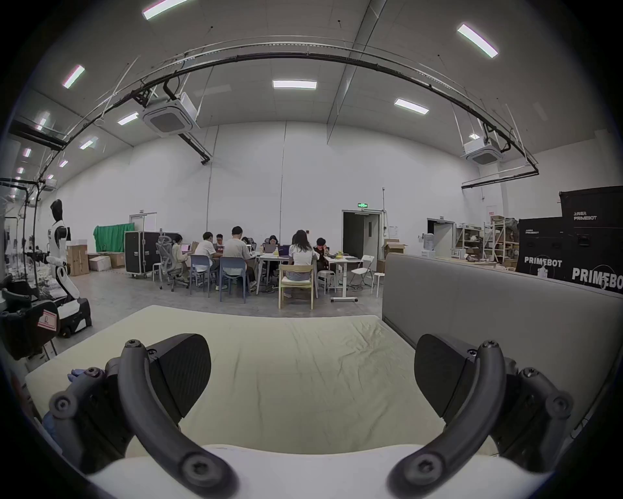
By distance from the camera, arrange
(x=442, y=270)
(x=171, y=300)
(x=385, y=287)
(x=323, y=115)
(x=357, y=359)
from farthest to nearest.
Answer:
(x=323, y=115) > (x=171, y=300) > (x=385, y=287) > (x=357, y=359) > (x=442, y=270)

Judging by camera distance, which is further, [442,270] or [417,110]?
[417,110]

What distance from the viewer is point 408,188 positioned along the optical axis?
656.1cm

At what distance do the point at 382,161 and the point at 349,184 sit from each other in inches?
70.09

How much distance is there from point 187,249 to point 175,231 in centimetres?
278.7

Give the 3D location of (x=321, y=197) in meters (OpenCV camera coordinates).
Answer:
(0.345, -1.813, 6.175)

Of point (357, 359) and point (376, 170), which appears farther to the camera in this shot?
point (376, 170)

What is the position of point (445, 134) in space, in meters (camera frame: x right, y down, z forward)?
(5.579, -4.785, 5.316)

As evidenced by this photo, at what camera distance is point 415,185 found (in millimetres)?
6591

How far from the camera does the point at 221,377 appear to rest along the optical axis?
61.5cm

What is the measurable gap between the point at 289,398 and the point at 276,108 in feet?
23.088

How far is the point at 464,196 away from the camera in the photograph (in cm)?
694.7

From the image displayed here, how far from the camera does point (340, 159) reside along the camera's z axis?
6175mm

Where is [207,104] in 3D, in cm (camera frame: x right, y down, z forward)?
(-338.1, -471.8, 413.2)

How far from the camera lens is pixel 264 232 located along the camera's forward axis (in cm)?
601.0

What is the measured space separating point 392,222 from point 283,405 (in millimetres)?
7013

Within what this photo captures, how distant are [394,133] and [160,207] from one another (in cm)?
989.7

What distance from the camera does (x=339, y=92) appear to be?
3.948 meters

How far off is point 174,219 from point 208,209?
4.854ft

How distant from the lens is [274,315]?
2584mm

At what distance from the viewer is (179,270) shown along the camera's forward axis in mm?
3335

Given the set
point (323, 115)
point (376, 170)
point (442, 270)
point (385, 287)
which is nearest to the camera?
point (442, 270)

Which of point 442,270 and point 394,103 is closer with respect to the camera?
point 442,270
